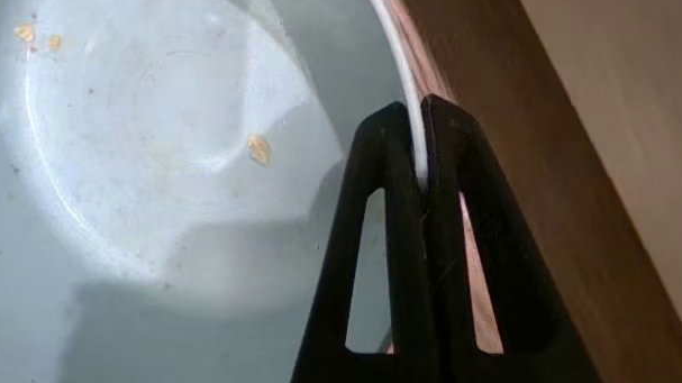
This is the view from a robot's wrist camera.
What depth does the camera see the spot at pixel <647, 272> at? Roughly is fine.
24 in
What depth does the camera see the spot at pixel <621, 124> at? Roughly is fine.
17 in
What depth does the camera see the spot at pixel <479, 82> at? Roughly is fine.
23 in
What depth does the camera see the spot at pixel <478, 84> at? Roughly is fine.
23 in
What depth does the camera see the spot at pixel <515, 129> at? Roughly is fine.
24 in
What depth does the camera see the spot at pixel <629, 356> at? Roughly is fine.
24 in
